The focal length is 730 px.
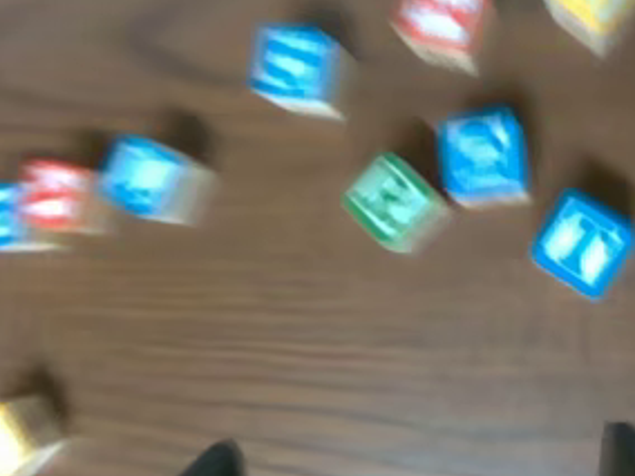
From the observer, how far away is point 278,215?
352mm

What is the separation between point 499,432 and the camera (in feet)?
1.01

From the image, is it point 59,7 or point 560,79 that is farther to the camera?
point 59,7

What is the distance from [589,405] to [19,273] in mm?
295

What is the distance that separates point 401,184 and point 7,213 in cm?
19.6

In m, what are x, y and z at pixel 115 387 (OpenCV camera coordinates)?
(-0.099, 0.075, 0.376)

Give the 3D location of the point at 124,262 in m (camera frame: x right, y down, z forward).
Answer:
(-0.096, 0.012, 0.380)

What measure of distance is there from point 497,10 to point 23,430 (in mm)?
297

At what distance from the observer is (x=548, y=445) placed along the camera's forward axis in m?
0.30

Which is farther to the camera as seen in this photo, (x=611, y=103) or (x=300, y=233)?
(x=300, y=233)

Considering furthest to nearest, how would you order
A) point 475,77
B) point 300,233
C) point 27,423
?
point 27,423 → point 300,233 → point 475,77

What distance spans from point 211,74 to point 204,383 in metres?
0.15

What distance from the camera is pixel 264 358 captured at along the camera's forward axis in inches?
13.72

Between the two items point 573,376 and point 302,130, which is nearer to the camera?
point 573,376

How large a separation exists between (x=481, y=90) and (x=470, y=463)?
0.543ft

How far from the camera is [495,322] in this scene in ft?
1.02

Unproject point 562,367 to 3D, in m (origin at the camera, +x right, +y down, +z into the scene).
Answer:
(0.105, 0.055, 0.300)

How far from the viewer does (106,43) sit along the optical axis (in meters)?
0.40

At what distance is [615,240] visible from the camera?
267 mm

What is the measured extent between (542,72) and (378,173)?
0.09 meters

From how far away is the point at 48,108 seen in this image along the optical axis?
0.40 m

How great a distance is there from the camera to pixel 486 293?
31.4cm

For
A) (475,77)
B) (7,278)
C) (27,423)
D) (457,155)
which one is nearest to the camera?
(457,155)
